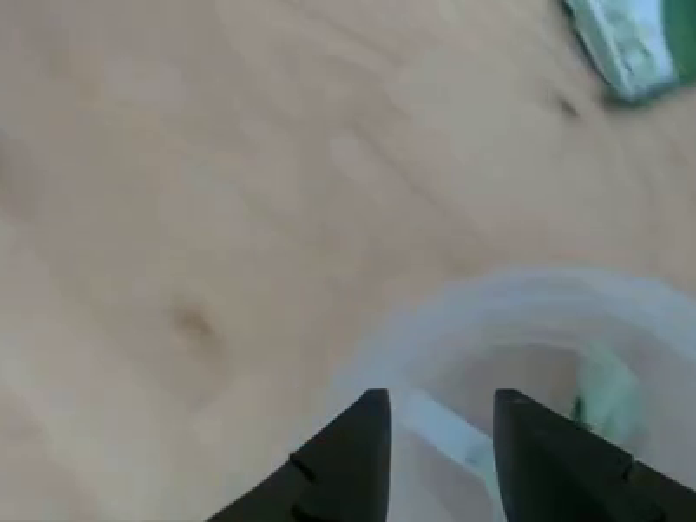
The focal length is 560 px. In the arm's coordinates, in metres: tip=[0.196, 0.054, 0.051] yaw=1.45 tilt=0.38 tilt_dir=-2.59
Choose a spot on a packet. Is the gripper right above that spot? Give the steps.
Packet: pixel (606, 394)
Where the gripper would land: (468, 363)
Error right in the image ~ 0.039 m
Error up in the image ~ -0.008 m
Image right, in the arm's axes = (cos(yaw), sin(yaw)) = (cos(1.45), sin(1.45)) = (0.121, 0.993)
Image up, in the arm's axes = (-sin(yaw), cos(yaw)) = (-0.993, 0.121)
Move = error right * image right + error up * image up = 0.039 * (0.121, 0.993) + (-0.008) * (-0.993, 0.121) = (0.013, 0.038) m
Target = tip + move = (0.196, 0.054) + (0.013, 0.038) = (0.209, 0.092) m
Distance to move = sqrt(0.013**2 + 0.038**2) = 0.040 m
Lined up (within 0.02 m)? 0.040 >= 0.02, so no
